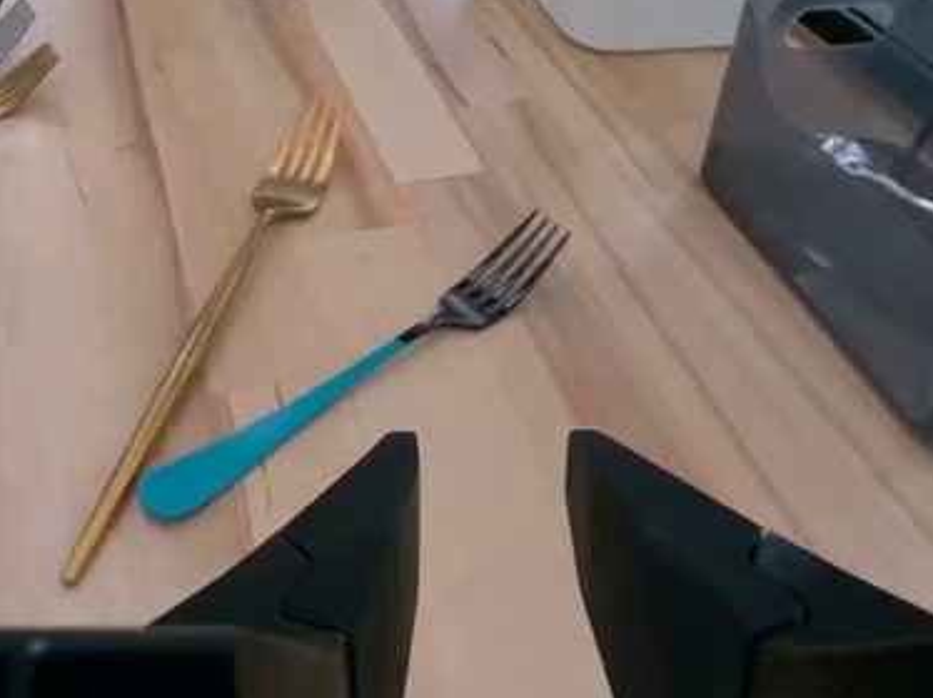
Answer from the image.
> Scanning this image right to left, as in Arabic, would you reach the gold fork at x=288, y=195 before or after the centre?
after
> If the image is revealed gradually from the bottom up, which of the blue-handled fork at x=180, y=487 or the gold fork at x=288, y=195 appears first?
the blue-handled fork
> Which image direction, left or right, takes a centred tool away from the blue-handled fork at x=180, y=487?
right
